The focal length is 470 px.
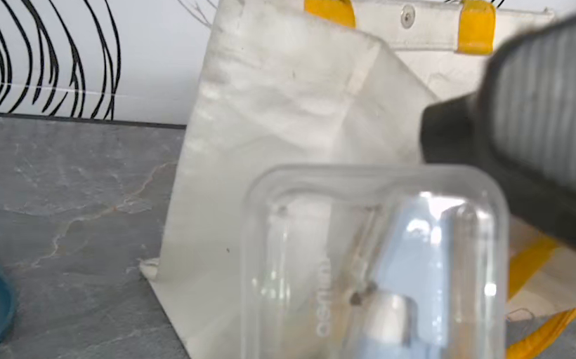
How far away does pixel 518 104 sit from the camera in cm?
6.3

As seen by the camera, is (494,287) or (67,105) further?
(67,105)

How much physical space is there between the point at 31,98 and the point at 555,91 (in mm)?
540

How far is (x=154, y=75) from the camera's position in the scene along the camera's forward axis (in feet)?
1.792

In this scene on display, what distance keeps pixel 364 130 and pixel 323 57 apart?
0.038m

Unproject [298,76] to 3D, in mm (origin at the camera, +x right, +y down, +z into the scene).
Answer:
(7, -46, 244)

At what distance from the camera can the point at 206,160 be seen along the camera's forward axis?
10.93 inches

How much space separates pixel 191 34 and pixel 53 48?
0.410 feet

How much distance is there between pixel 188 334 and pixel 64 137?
23.5 centimetres

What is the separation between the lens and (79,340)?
1.061 feet

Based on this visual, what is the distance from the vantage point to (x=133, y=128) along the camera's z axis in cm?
51.6

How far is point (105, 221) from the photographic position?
1.341 feet

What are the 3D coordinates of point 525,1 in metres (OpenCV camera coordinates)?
(0.324, -0.226, 0.628)

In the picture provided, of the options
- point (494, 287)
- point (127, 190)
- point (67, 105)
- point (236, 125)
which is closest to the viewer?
point (494, 287)

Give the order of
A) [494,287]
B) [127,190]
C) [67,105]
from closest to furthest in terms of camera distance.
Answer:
[494,287], [127,190], [67,105]

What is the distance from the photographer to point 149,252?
1.295 feet

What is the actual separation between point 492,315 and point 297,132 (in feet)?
0.661

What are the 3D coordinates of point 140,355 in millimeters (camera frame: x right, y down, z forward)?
(-95, 112, 323)

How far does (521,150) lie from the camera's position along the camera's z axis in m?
0.062

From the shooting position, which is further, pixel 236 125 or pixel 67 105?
pixel 67 105

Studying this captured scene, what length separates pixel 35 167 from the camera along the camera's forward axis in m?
0.437

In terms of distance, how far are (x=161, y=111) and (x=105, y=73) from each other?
6.3 cm
